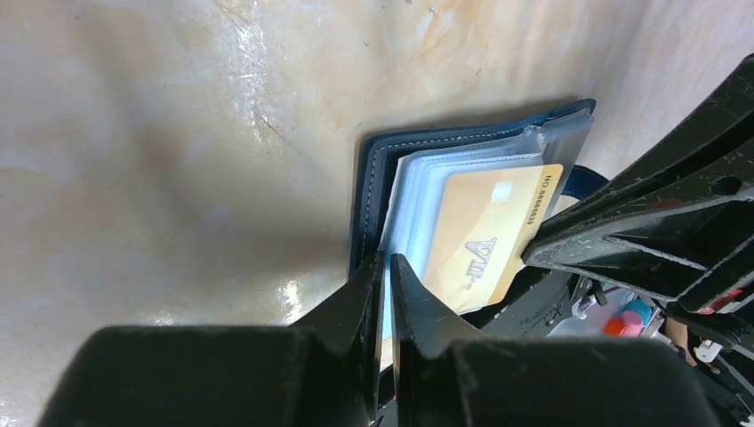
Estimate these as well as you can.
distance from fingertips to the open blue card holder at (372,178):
1.5 inches
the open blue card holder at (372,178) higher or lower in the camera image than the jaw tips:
higher
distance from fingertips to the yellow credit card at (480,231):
1.7 inches
